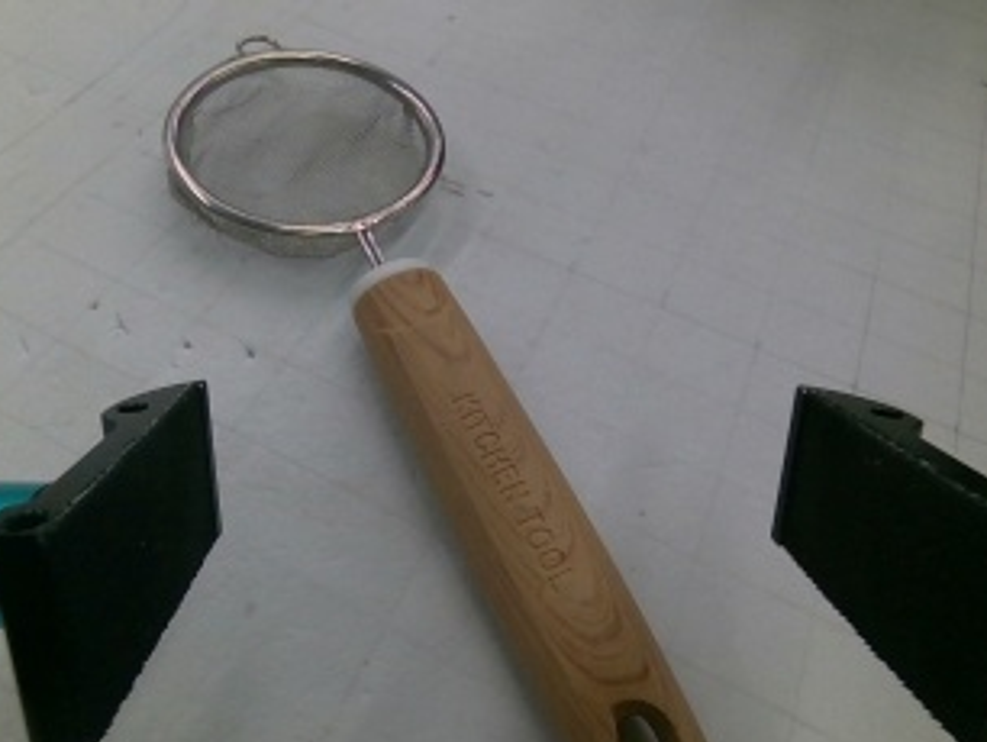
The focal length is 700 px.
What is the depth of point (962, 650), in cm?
6.9
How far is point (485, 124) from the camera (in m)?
0.21
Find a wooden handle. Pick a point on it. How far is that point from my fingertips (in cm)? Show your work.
Where the fingertips would meet: pixel (489, 433), depth: about 11.4 cm
Wooden handle: pixel (578, 633), depth: about 11.4 cm
Forward = object depth - fingertip depth = 11.4 - 11.4 = 0.0 cm
Right of the fingertips: about 1.5 cm
Down from the fingertips: about 3.3 cm
Straight-line distance = sqrt(forward^2 + right^2 + down^2) = sqrt(0.0^2 + 1.5^2 + 3.3^2) = 3.6 cm
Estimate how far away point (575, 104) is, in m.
0.22
